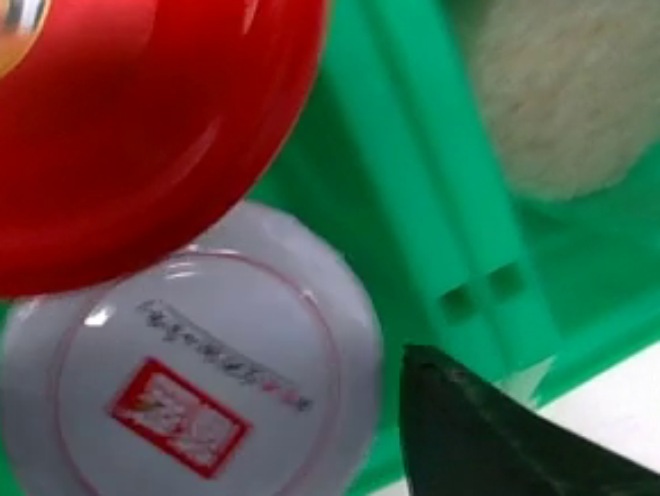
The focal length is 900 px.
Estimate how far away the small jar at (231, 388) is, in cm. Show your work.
Actual span ~ 5.8 cm
Edges: (18, 483), (377, 324)
Apparent span = sqrt((377 - 18)**2 + (483 - 324)**2) = 393 px
Depth = focal length * actual span / apparent span = 900 * 5.8 / 393 = 13.3 cm
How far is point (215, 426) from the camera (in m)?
0.132
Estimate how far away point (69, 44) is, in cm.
8.7
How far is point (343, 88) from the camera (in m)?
0.152
